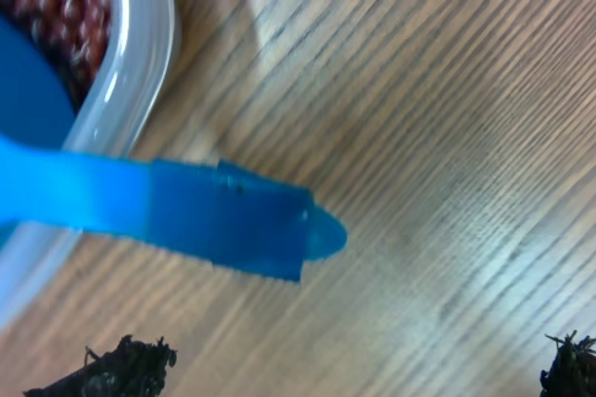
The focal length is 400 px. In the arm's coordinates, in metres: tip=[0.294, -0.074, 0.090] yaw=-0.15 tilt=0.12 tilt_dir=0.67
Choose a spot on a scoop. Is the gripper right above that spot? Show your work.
Scoop: pixel (238, 219)
Spot straight below the gripper: (342, 223)
Error right in the image ≈ -0.028 m
Error up in the image ≈ 0.032 m
Image right, in the arm's axes = (cos(yaw), sin(yaw)) = (cos(-0.15), sin(-0.15)) = (0.989, -0.149)
Image up, in the arm's axes = (-sin(yaw), cos(yaw)) = (0.149, 0.989)
Move = error right * image right + error up * image up = -0.028 * (0.989, -0.149) + 0.032 * (0.149, 0.989) = (-0.023, 0.036) m
Goal = tip + move = (0.294, -0.074) + (-0.023, 0.036) = (0.271, -0.038) m
Distance to move = sqrt((-0.023)^2 + 0.036^2) = 0.043 m
Lined up (within 0.02 m)? 0.043 >= 0.02, so no
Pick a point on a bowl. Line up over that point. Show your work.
Bowl: pixel (140, 54)
Spot straight below the gripper: (342, 223)
Error right in the image ≈ -0.051 m
Error up in the image ≈ 0.070 m
Image right, in the arm's axes = (cos(yaw), sin(yaw)) = (cos(-0.15), sin(-0.15)) = (0.989, -0.149)
Image up, in the arm's axes = (-sin(yaw), cos(yaw)) = (0.149, 0.989)
Move = error right * image right + error up * image up = -0.051 * (0.989, -0.149) + 0.070 * (0.149, 0.989) = (-0.040, 0.077) m
Goal = tip + move = (0.294, -0.074) + (-0.040, 0.077) = (0.254, 0.003) m
Distance to move = sqrt((-0.040)^2 + 0.077^2) = 0.087 m
Lined up already (within 0.02 m)? 0.087 >= 0.02, so no
